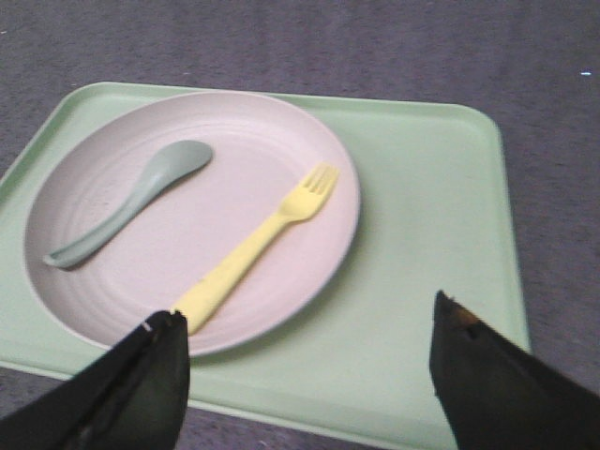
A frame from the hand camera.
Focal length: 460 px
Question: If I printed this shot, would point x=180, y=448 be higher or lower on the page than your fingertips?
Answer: lower

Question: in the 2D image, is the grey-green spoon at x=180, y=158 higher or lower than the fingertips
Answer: higher

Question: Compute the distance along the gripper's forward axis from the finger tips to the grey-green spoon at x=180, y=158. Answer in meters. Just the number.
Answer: 0.253

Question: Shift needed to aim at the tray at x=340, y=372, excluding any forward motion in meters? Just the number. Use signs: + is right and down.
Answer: 0.021, 0.104

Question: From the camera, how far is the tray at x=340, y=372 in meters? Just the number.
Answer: 0.261

